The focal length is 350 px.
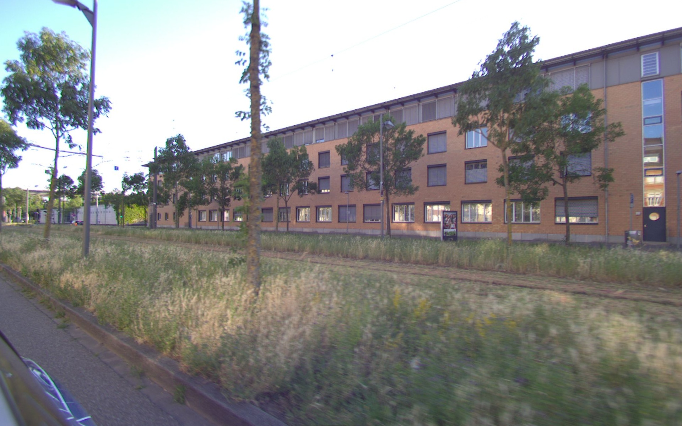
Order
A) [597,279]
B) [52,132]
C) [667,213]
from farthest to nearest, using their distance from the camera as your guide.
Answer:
[667,213] > [52,132] > [597,279]

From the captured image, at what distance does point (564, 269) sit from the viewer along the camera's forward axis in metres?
9.80

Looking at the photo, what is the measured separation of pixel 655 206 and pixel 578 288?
27.5m

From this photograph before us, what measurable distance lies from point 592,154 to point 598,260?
20.5 metres

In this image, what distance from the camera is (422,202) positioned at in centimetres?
3517

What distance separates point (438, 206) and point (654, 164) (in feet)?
54.7

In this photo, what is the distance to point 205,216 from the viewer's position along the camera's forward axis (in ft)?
208

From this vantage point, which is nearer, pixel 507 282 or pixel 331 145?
pixel 507 282

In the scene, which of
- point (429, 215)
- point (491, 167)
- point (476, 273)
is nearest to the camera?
point (476, 273)

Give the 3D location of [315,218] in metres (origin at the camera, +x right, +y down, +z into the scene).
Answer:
(-2.61, 0.82, 44.98)

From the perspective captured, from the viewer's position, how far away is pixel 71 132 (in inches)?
543

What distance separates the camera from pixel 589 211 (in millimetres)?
26477

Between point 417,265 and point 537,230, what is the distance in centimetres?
2097

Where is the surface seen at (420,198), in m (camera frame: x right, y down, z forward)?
(8.44, -1.25, 35.42)

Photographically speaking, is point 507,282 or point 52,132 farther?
point 52,132

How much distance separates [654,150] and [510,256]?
69.6 feet

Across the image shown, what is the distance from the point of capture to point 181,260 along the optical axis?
333 inches

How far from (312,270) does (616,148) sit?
85.2ft

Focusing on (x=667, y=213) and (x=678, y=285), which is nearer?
(x=678, y=285)

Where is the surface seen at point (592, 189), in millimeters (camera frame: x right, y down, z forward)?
(18949, -1623, 26183)

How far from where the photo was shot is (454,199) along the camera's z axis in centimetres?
3299

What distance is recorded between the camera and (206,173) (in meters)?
44.8

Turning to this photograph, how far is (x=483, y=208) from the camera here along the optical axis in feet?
104
